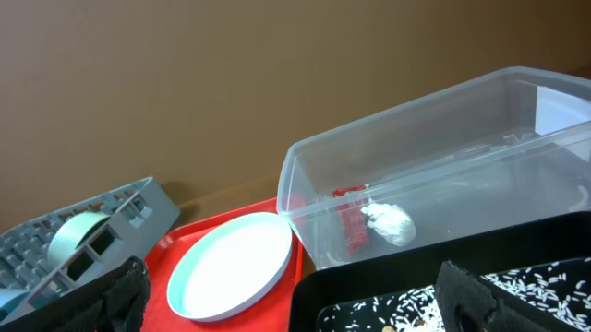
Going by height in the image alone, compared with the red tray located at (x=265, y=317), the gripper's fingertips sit higher.
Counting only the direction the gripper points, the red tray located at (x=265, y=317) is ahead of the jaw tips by 15.1 cm.
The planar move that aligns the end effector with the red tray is 3.0 cm left and 21.1 cm down.
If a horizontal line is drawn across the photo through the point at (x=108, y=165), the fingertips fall below it.
